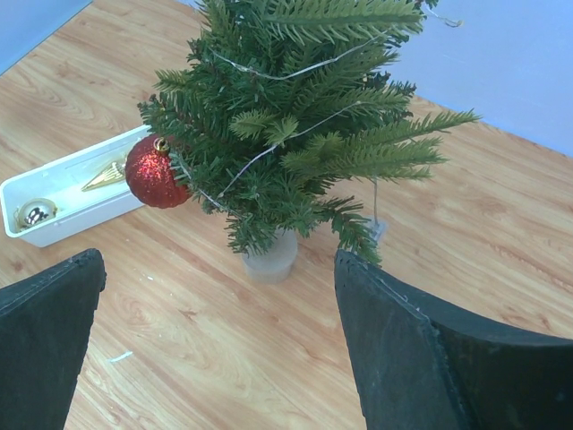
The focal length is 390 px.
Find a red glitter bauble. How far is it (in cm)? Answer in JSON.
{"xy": [149, 175], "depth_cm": 27.7}
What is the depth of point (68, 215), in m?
0.516
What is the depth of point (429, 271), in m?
0.501
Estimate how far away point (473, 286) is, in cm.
48.8
